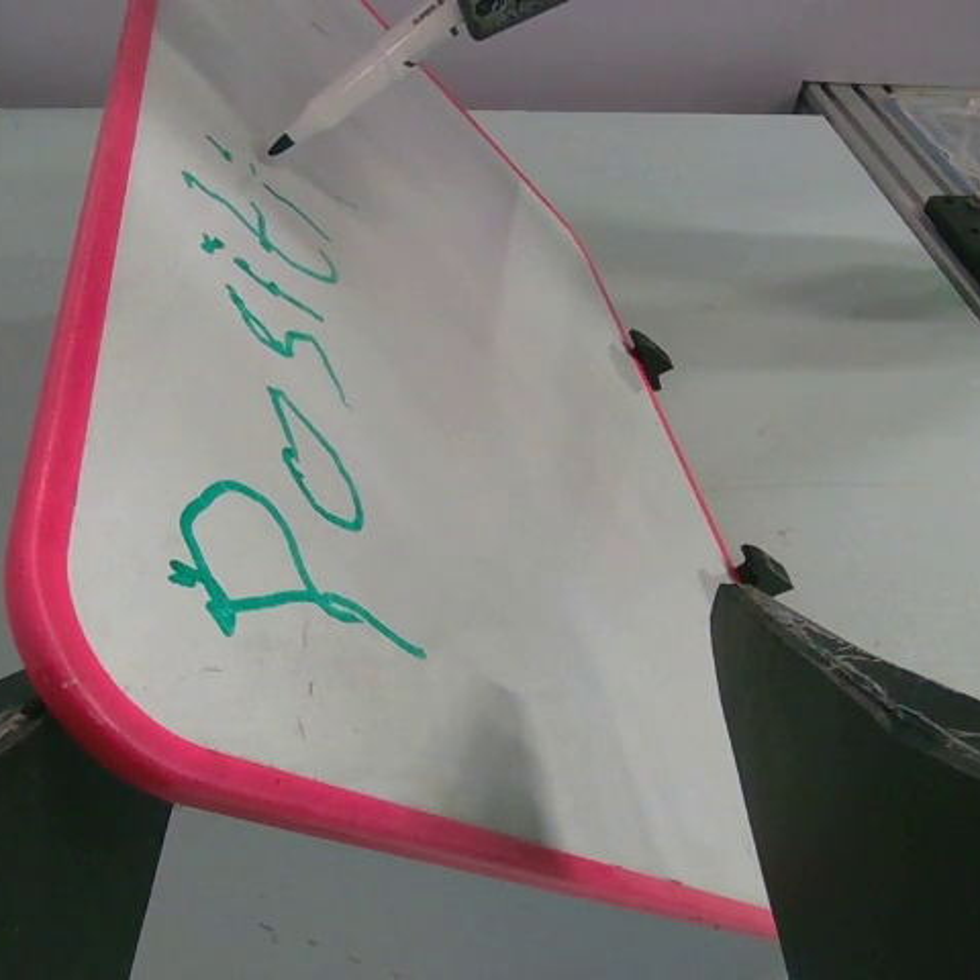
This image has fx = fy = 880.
- Centring the white marker seen at (323, 117) horizontally in the frame: does it need to travel right or left?
A: left
B: right
- B: right
- Is the whiteboard seen at (366, 552) to the right of the parallel jaws?
A: Yes
B: No
- B: No
